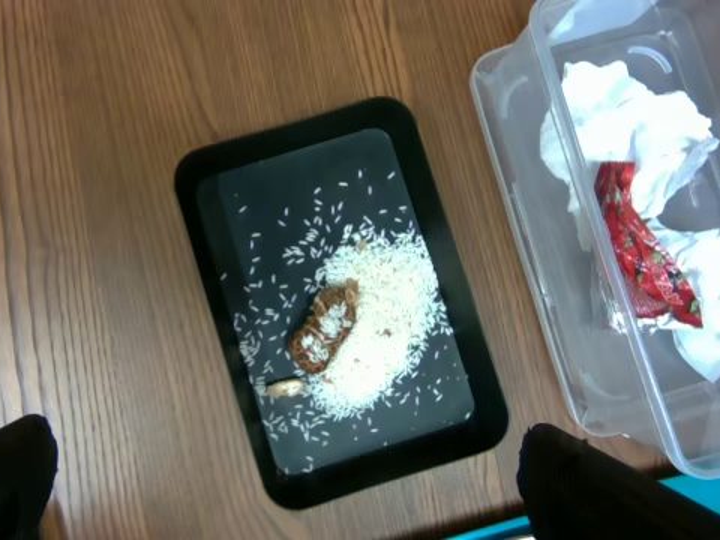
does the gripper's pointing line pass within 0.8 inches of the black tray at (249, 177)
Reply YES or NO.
NO

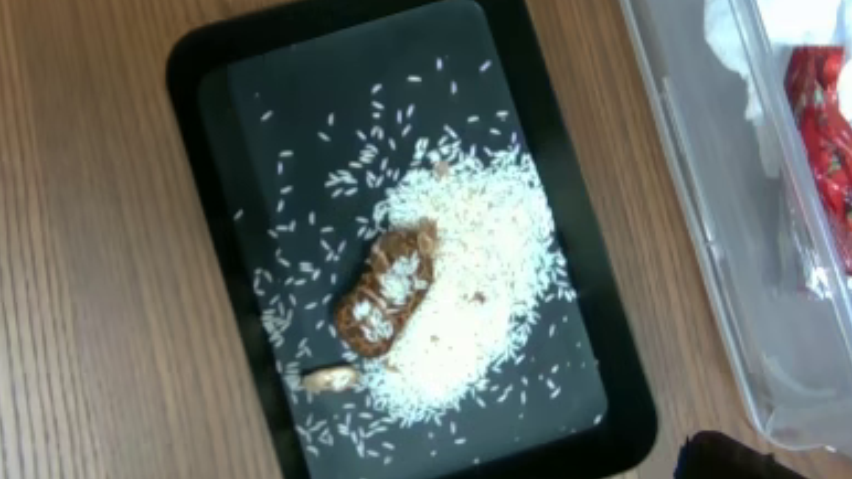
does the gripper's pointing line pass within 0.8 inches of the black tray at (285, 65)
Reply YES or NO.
NO

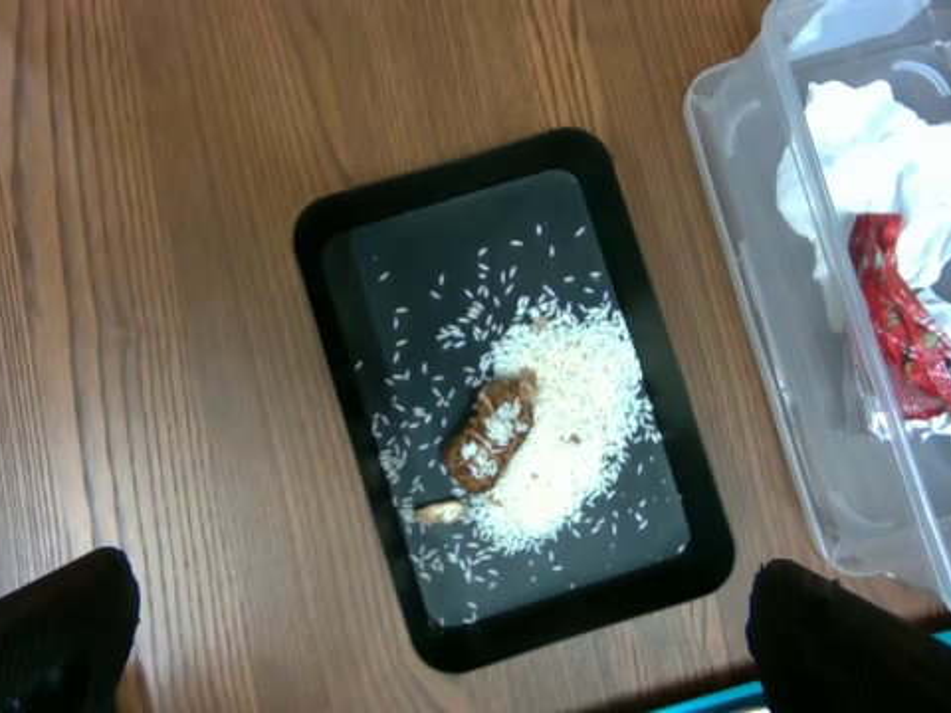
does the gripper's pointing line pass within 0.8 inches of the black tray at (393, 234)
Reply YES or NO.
NO

